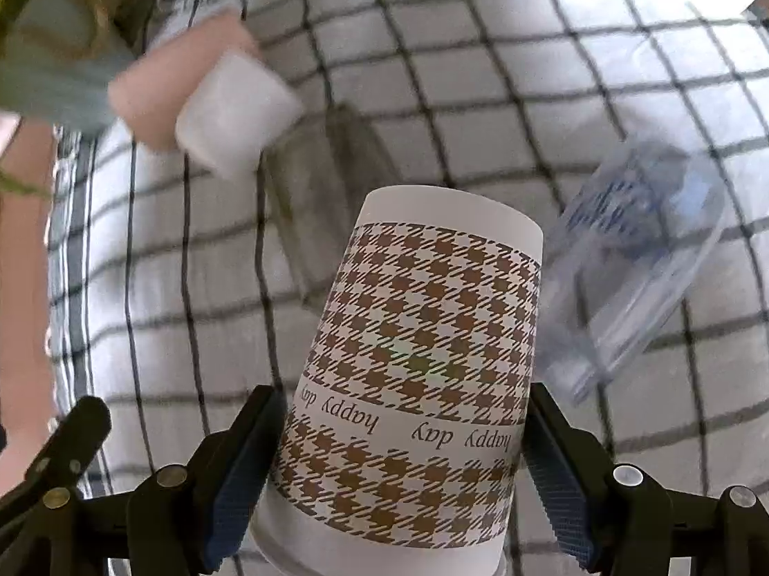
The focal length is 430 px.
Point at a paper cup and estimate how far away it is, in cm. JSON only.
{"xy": [386, 499], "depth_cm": 7.6}
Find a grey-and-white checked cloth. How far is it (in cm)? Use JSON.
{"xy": [497, 25], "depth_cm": 25.2}
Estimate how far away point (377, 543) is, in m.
0.074
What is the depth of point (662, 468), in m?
0.183
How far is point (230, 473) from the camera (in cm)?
7.2
